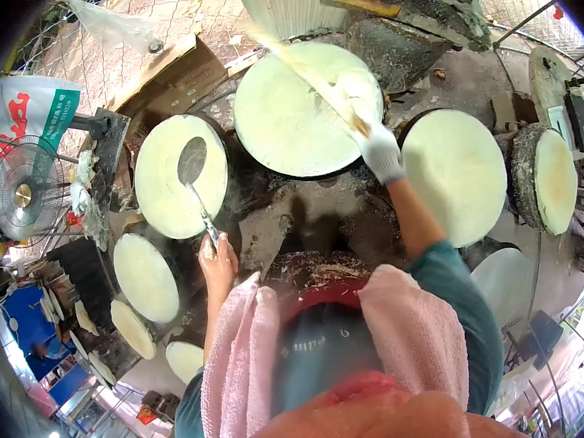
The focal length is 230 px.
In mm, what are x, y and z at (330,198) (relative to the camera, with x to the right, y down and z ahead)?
(224, -121, 1315)

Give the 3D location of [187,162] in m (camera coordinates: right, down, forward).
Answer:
(-0.205, -0.113, 0.397)

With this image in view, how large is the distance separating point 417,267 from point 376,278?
0.14 m

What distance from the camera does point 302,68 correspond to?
0.49 meters

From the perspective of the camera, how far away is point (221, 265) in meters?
0.38

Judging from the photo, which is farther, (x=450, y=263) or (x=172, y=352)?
(x=172, y=352)

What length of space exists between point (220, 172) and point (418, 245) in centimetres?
51.4

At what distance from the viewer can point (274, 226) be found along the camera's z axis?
4.599ft

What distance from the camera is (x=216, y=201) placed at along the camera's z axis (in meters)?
0.60

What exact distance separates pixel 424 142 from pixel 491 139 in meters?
0.26

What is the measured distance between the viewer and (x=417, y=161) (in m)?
0.49

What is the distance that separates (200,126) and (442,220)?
2.365ft

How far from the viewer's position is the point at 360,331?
0.22m

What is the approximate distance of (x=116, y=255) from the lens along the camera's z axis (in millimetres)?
709

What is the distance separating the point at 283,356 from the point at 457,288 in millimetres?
239

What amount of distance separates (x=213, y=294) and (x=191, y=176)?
233 mm

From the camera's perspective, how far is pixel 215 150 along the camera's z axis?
22.43 inches

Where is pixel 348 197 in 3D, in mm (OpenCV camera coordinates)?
(332, -129, 1296)

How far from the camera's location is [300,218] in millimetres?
1353
